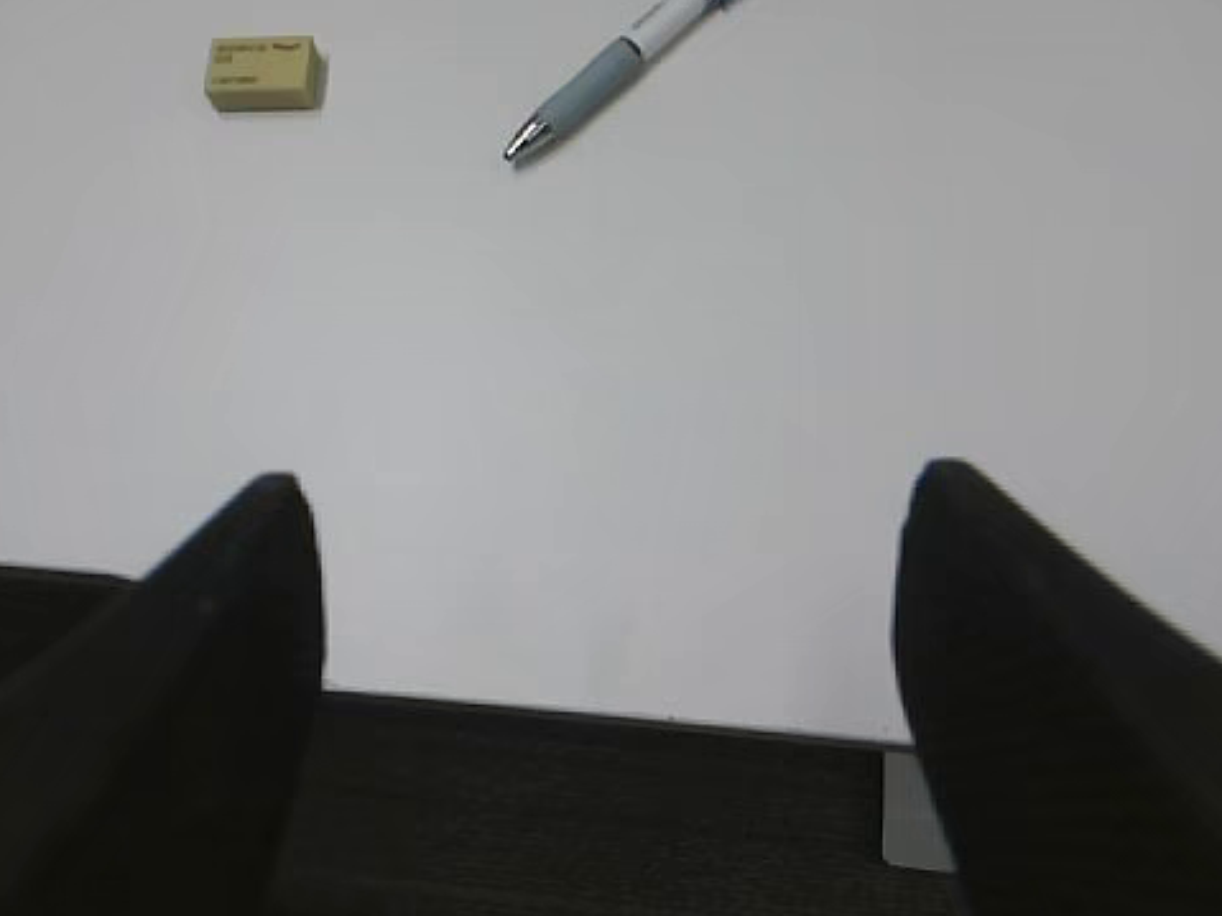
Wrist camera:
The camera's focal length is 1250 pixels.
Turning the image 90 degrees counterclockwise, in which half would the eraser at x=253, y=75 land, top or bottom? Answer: bottom
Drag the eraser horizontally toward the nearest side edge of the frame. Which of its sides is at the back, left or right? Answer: right
